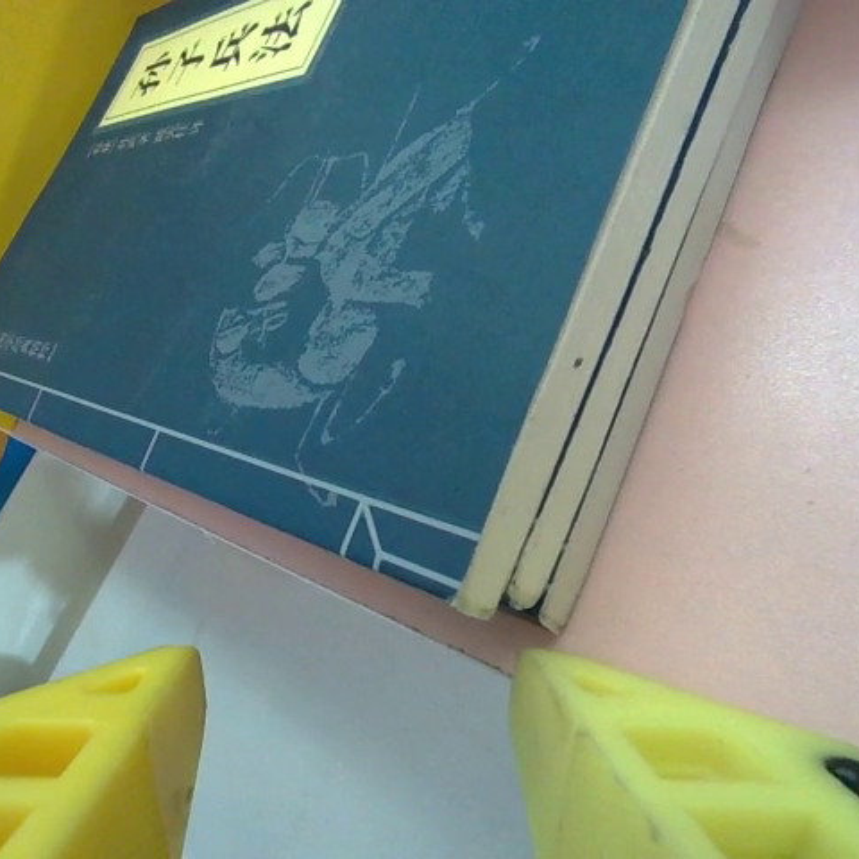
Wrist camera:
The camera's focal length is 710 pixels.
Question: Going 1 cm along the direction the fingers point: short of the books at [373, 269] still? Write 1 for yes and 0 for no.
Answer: 1

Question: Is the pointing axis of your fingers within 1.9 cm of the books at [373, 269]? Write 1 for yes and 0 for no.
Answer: 0

